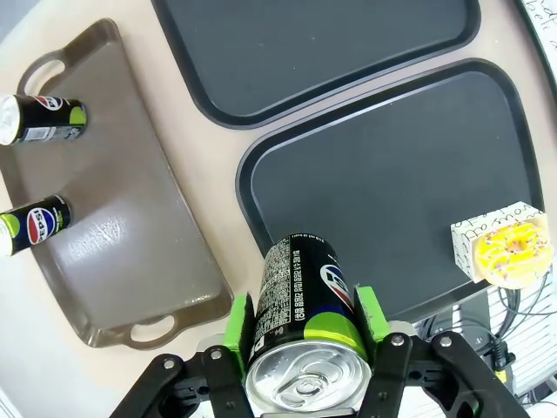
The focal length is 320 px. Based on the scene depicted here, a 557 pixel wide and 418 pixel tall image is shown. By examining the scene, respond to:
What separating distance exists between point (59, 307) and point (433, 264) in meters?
0.562

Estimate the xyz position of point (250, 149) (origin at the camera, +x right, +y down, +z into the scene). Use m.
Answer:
(-0.029, -0.067, 0.325)

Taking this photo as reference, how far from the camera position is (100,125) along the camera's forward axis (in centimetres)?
33.4

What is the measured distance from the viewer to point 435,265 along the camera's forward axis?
338mm

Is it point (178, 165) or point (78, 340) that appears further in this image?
point (78, 340)

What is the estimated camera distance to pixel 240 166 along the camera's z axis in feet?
1.083

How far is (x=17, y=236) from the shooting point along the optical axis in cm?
26.5

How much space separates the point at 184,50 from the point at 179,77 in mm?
30

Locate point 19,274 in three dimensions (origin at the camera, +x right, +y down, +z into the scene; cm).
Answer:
(-46.2, 11.0, 42.0)

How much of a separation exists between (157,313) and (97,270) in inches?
4.08

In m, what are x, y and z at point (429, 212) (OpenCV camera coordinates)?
(0.168, -0.002, 0.323)

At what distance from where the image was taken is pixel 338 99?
306 millimetres

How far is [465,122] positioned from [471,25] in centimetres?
11.7

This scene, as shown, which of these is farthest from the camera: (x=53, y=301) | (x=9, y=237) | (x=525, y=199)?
(x=53, y=301)

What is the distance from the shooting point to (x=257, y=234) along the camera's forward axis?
34.4 cm

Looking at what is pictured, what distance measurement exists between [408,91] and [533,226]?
7.95 inches

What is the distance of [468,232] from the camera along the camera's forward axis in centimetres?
29.6

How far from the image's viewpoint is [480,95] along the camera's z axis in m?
0.282

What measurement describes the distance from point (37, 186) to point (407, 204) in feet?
1.626

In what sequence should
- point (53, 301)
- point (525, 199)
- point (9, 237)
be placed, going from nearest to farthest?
1. point (9, 237)
2. point (525, 199)
3. point (53, 301)

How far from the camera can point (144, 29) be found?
0.996 feet

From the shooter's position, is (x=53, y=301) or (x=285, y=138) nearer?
(x=285, y=138)
